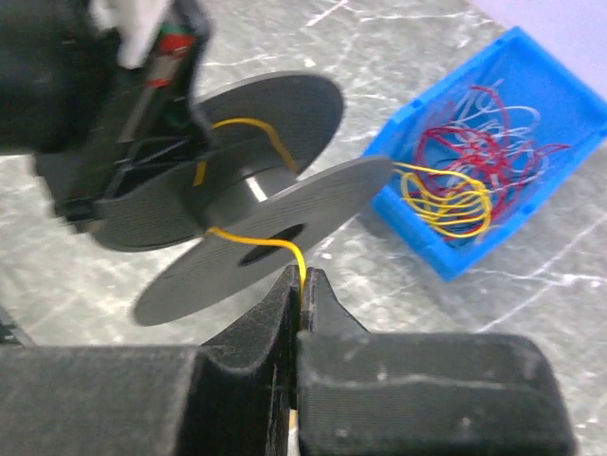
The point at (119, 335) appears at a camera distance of 15.7 in.
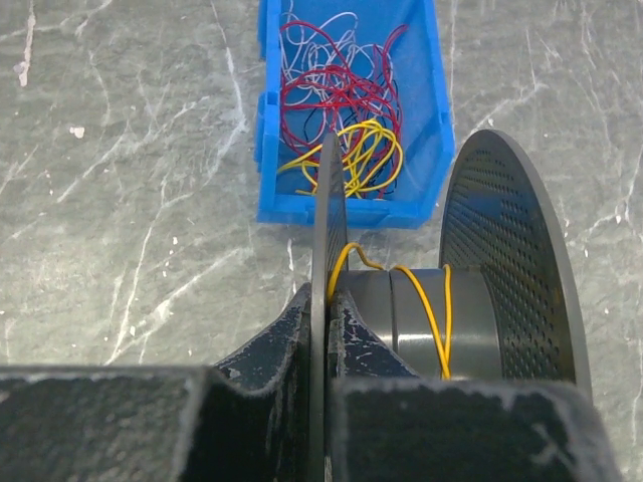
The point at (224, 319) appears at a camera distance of 14.8 in.
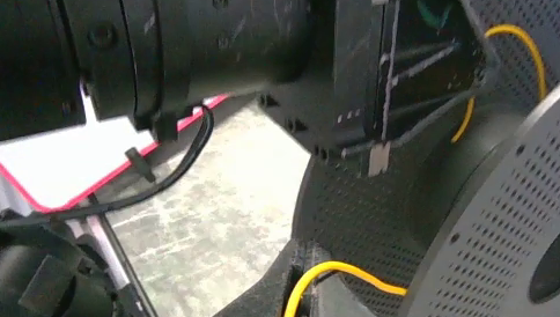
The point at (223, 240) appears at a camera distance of 18.5 in.
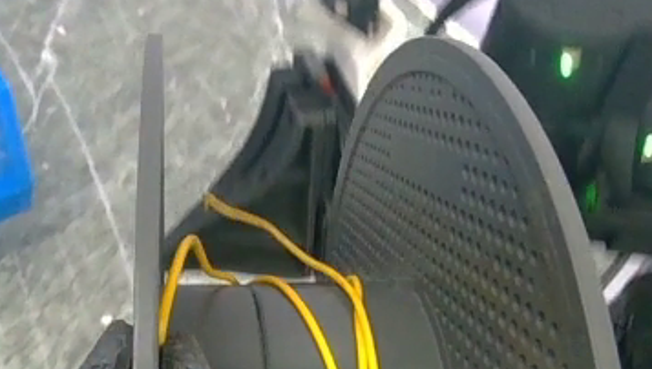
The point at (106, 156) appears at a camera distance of 23.3 in.
